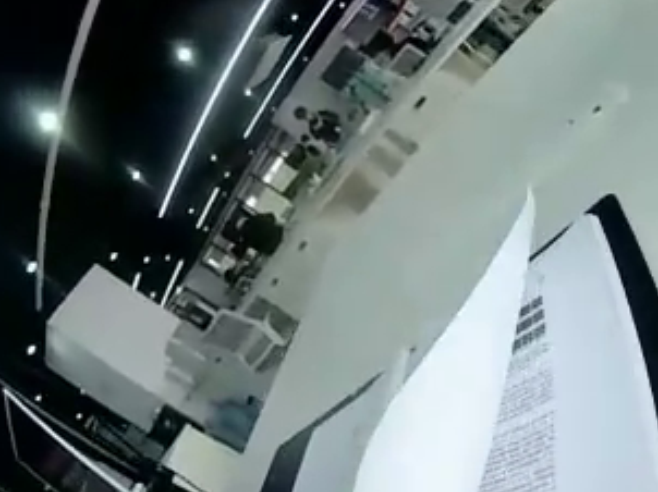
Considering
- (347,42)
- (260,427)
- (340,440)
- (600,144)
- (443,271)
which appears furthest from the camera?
(347,42)

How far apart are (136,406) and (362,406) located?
4.551 meters

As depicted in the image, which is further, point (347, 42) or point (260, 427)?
point (347, 42)

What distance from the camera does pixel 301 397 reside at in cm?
61.1

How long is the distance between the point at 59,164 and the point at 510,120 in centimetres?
393.9

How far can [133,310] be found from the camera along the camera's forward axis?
15.188 feet

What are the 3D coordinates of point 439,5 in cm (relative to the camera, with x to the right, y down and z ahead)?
(103.6, -240.6, 399.5)

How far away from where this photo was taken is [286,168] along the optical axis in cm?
528.5

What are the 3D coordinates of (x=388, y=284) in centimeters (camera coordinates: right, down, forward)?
(7.6, 4.8, 58.2)

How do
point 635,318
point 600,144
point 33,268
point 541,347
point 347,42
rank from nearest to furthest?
point 635,318
point 541,347
point 600,144
point 33,268
point 347,42

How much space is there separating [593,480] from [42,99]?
3649mm

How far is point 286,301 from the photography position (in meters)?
3.075

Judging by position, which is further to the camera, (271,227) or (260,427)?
(271,227)

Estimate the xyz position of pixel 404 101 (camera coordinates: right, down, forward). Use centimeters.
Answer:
(39.0, -78.1, 235.0)

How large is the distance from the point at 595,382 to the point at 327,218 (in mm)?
2748

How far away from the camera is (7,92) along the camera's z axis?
2481 millimetres

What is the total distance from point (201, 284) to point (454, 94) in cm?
363.5

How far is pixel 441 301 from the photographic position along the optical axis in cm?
40.0

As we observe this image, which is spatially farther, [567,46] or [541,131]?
[567,46]

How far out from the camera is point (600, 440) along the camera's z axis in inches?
5.78

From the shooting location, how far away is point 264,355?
3.388m

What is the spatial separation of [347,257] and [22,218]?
353.8 cm

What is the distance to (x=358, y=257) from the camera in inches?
33.92
